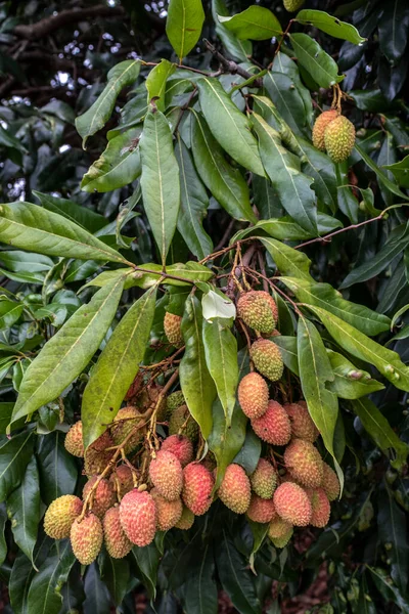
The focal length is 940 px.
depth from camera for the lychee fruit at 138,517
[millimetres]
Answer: That's 537 millimetres.
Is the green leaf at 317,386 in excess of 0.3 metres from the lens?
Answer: Yes
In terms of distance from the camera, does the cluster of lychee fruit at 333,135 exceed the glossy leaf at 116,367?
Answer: Yes
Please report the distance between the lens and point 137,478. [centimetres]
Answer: I'd say 56.4 centimetres.
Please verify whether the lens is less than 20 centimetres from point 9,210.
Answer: No
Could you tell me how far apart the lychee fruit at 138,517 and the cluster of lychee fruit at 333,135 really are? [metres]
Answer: About 0.316 metres apart.
